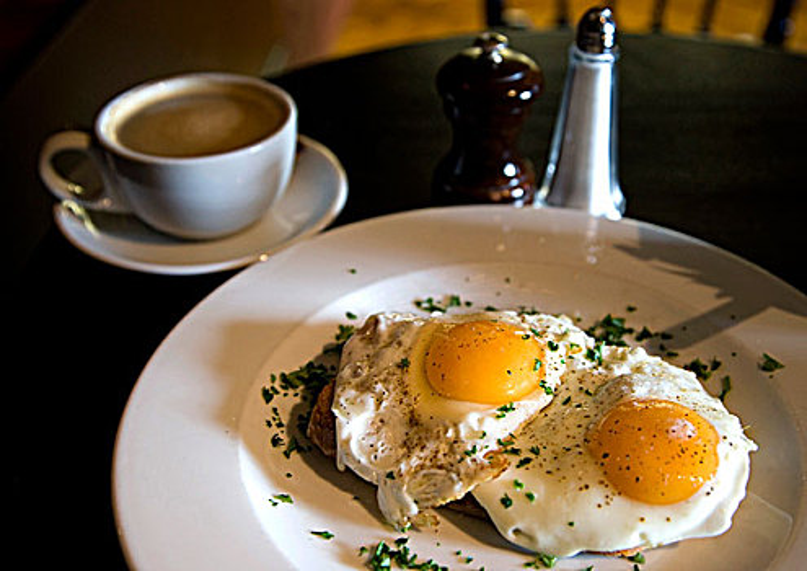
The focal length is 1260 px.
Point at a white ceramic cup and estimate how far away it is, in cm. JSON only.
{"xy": [183, 172], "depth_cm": 59.9}
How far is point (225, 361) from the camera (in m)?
0.54
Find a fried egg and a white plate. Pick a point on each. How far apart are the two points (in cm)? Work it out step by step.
Fried egg: at (620, 460), depth ≈ 48.5 cm
White plate: at (227, 252), depth ≈ 62.5 cm
Difference across the image ≈ 19.0 cm
Depth difference = 62.5 − 48.5 = 14.0 cm
Straight-line distance = √(difference across the image² + depth difference²) = √(19.0² + 14.0²) = 23.6 cm
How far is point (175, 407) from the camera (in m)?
0.51
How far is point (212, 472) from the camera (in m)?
0.49
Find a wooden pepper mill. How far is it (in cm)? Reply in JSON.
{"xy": [486, 124], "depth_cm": 60.8}
